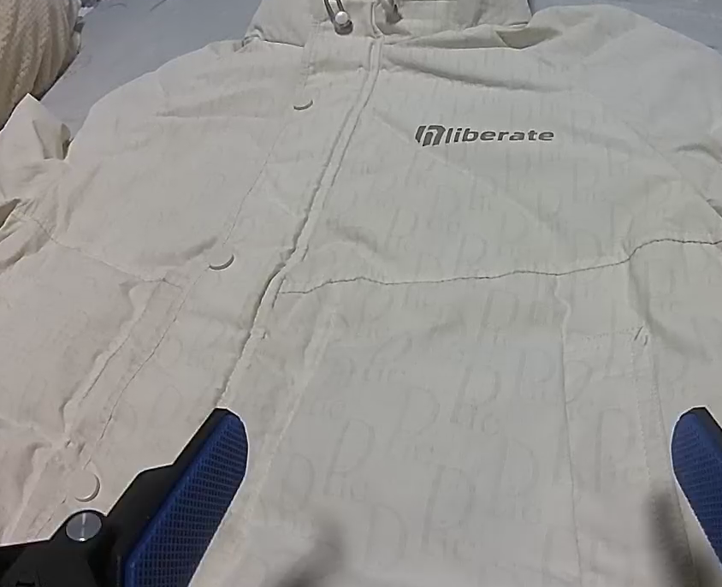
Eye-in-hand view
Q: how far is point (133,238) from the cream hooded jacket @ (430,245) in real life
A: 20.5 cm.
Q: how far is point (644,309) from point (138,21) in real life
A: 94.2 cm.
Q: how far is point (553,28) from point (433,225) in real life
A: 21.2 cm.
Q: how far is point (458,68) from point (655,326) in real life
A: 24.5 cm.
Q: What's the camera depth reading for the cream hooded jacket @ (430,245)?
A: 25.7 cm.
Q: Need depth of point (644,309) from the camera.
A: 19.3 cm.
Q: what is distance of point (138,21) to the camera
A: 80.0 cm.
